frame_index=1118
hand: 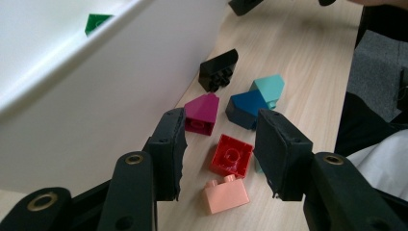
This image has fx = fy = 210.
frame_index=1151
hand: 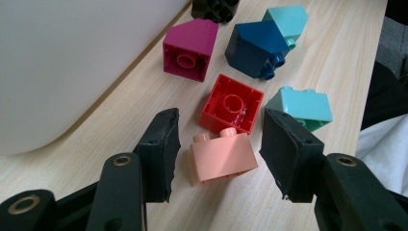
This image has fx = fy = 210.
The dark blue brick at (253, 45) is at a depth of 14.3 centimeters.
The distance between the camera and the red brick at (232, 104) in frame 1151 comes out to 13.7 centimeters.
